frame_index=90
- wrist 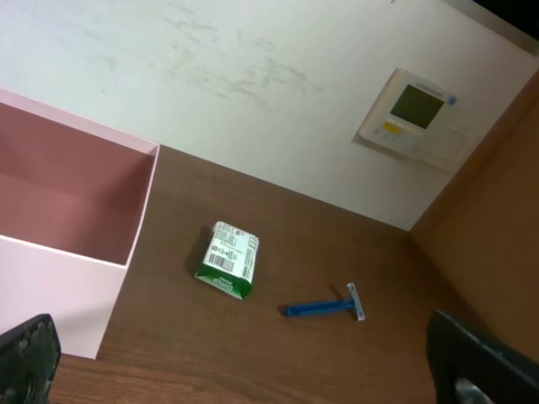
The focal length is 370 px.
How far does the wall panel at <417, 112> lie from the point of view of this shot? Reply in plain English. The wall panel at <417, 112> lies at roughly 64.7 centimeters from the camera.
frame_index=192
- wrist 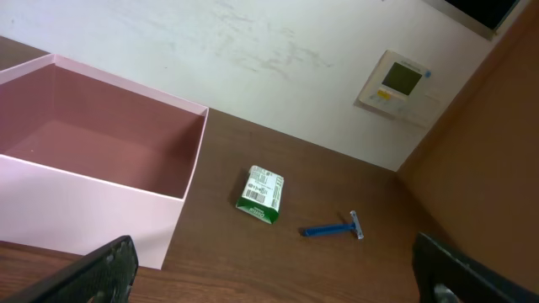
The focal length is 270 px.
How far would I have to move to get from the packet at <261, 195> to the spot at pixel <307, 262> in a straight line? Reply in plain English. Going straight from the packet at <261, 195> to the spot at pixel <307, 262> covers 10.1 centimeters.
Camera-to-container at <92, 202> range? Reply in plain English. Relative to the camera, the container at <92, 202> sits at a depth of 20.9 centimeters.
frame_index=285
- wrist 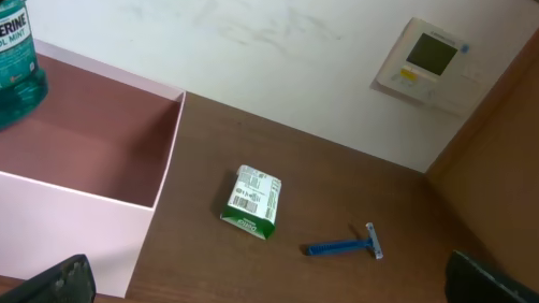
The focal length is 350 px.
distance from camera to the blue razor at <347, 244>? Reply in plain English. The distance from the camera to the blue razor at <347, 244> is 41.9 centimeters.
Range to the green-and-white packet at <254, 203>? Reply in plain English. The depth of the green-and-white packet at <254, 203> is 37.2 centimeters.
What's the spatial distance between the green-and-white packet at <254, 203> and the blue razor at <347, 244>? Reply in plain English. The direct distance between the green-and-white packet at <254, 203> and the blue razor at <347, 244> works out to 13.0 centimeters.
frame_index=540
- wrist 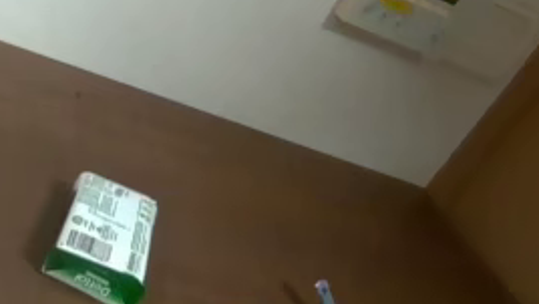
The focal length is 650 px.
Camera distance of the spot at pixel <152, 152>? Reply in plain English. The camera is separated from the spot at pixel <152, 152> by 54.3 centimeters.
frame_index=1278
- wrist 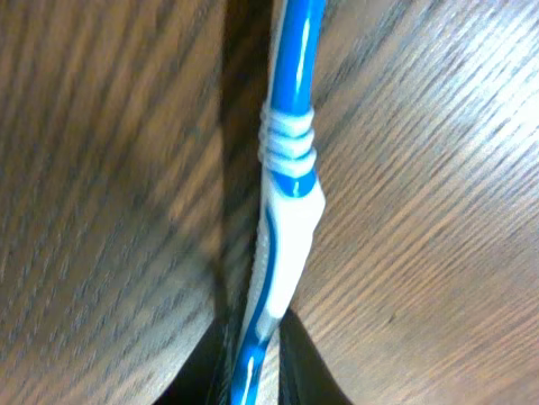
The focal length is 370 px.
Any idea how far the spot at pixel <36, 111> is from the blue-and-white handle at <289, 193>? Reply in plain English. The estimated distance from the blue-and-white handle at <289, 193> to the spot at pixel <36, 111> is 4.8 centimeters.
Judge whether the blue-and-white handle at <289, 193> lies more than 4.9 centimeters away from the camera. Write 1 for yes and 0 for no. 1
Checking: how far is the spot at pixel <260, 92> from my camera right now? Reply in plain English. The image puts the spot at pixel <260, 92> at a depth of 6.3 centimeters.
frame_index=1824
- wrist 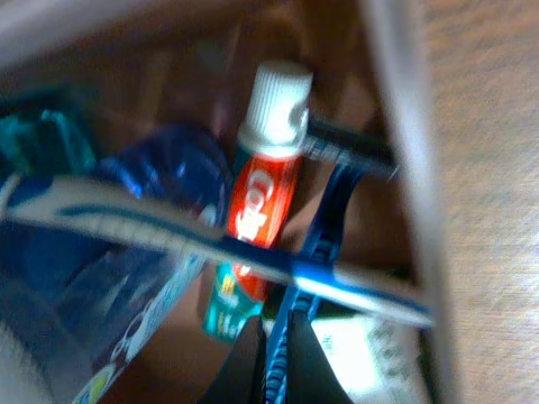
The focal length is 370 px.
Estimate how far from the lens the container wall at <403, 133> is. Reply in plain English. The container wall at <403, 133> is at a depth of 11.5 centimeters.
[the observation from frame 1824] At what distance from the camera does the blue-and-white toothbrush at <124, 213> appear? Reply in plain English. The range from the camera to the blue-and-white toothbrush at <124, 213> is 7.0 centimeters.
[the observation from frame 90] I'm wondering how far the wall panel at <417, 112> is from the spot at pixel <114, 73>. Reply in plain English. The real-world distance between the spot at pixel <114, 73> and the wall panel at <417, 112> is approximately 49.9 centimeters.
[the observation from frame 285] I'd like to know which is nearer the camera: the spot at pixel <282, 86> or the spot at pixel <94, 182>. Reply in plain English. The nearer to the camera, of the spot at pixel <282, 86> and the spot at pixel <94, 182>, is the spot at pixel <94, 182>.
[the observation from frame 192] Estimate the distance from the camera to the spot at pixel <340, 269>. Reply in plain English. The spot at pixel <340, 269> sits 35.4 centimeters from the camera.
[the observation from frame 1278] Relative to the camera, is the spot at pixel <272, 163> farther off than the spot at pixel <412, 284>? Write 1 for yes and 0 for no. 0
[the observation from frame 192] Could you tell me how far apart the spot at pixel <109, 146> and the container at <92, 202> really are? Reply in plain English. The Euclidean distance from the spot at pixel <109, 146> to the container at <92, 202> measures 18.3 centimeters.
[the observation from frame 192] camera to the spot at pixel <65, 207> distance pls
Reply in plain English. Along the camera's viewing axis, the spot at pixel <65, 207> is 20.9 centimeters out.
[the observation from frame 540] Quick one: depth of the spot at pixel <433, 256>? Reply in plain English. The spot at pixel <433, 256> appears at a camera distance of 66.8 centimeters.
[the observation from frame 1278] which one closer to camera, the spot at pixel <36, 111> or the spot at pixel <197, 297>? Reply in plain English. Looking at the spot at pixel <36, 111> and the spot at pixel <197, 297>, what sits nearer the lens is the spot at pixel <36, 111>.
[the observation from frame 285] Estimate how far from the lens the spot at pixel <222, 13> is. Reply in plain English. Judging by eye, the spot at pixel <222, 13> is 54.4 centimeters from the camera.
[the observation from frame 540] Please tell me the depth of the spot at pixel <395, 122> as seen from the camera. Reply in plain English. The depth at the spot at pixel <395, 122> is 76.2 centimeters.
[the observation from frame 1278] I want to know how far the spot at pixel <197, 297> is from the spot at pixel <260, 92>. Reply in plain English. The spot at pixel <260, 92> lies at a distance from the spot at pixel <197, 297> of about 5.2 centimeters.
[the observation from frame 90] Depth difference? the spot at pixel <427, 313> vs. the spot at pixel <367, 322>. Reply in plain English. Subtracting the depth of the spot at pixel <367, 322> from that of the spot at pixel <427, 313> gives 8.9 centimeters.
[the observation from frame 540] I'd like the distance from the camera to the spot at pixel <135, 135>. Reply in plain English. The distance between the camera and the spot at pixel <135, 135> comes out to 55.4 centimeters.
